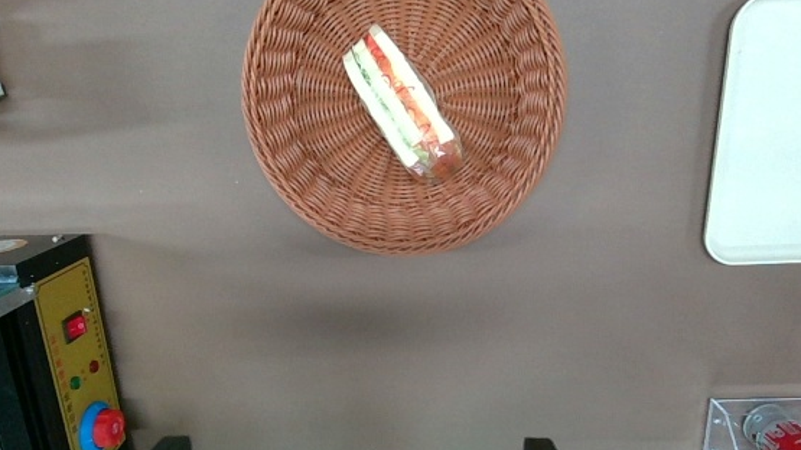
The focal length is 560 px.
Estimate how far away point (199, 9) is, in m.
0.54
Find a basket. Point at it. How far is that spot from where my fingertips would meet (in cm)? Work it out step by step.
Where the fingertips would meet: pixel (362, 446), depth ≈ 16.3 cm
Basket: pixel (468, 18), depth ≈ 51.9 cm
Ahead = object depth - fingertip depth = 51.9 - 16.3 = 35.6 cm
Right of the fingertips ≈ 7.2 cm
Down from the fingertips ≈ -28.4 cm
Distance = sqrt(ahead^2 + right^2 + down^2) = sqrt(35.6^2 + 7.2^2 + (-28.4)^2) = 46.1 cm
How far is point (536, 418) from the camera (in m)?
0.66
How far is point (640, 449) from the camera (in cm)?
67.0
